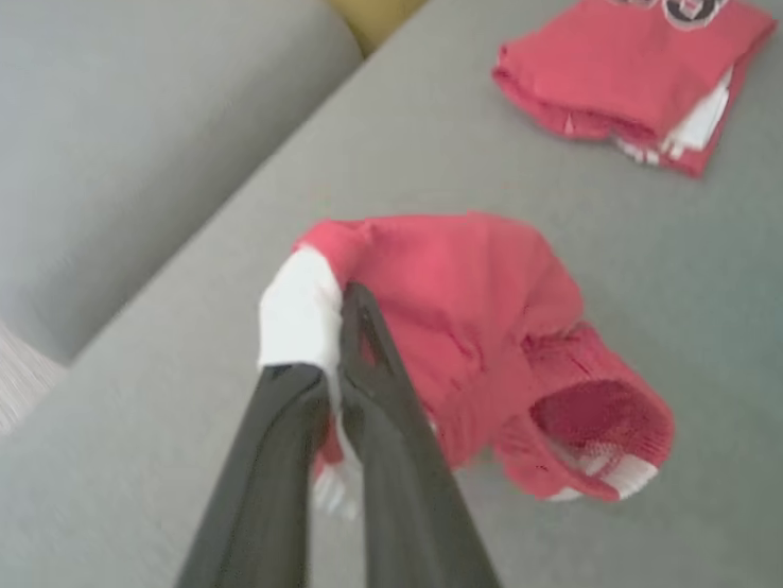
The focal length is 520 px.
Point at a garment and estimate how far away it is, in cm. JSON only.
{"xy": [625, 75], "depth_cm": 40.5}
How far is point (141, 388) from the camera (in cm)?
38.6
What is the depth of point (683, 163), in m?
0.373
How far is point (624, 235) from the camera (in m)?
0.365
